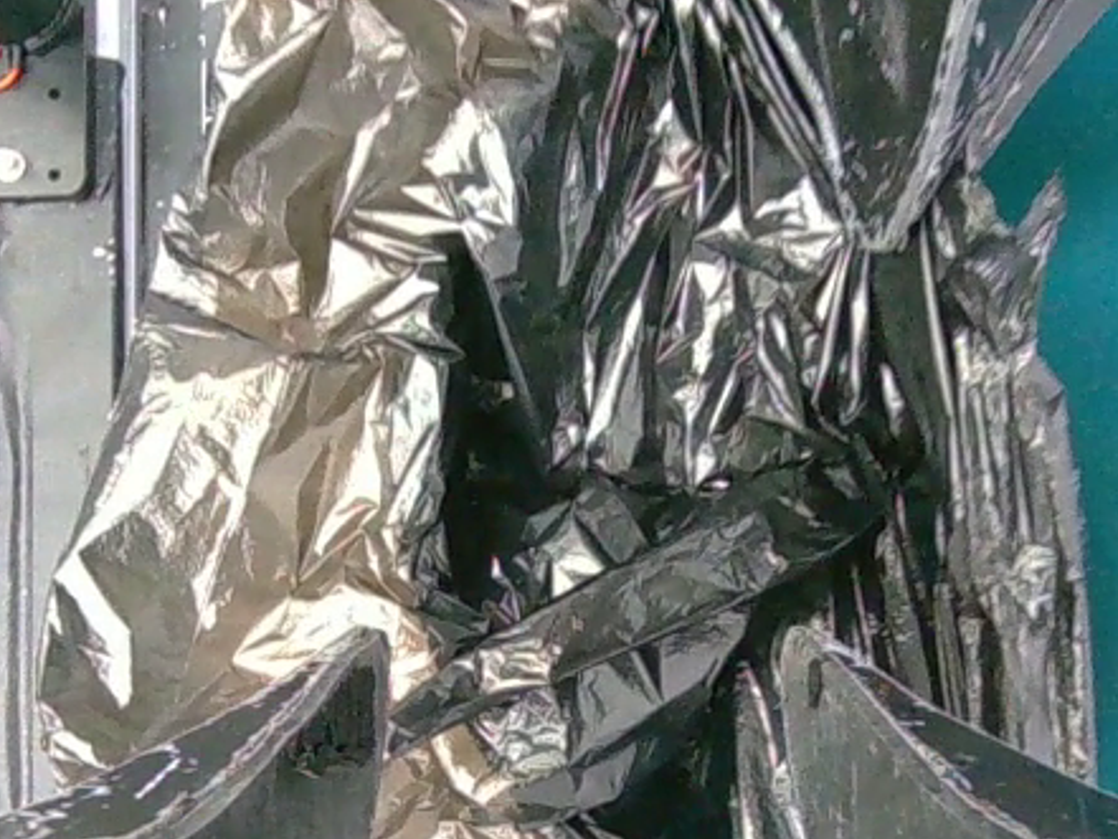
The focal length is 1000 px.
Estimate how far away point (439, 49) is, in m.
0.198
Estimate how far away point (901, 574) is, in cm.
20.1
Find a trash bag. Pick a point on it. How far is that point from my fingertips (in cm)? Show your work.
Where the fingertips would meet: pixel (588, 655), depth ≈ 14.9 cm
Trash bag: pixel (543, 373), depth ≈ 20.6 cm
Forward = object depth - fingertip depth = 20.6 - 14.9 = 5.7 cm
Right of the fingertips ≈ -1.0 cm
Down from the fingertips ≈ -5.1 cm
Distance = sqrt(forward^2 + right^2 + down^2) = sqrt(5.7^2 + (-1.0)^2 + (-5.1)^2) = 7.7 cm
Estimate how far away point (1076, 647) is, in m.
0.184
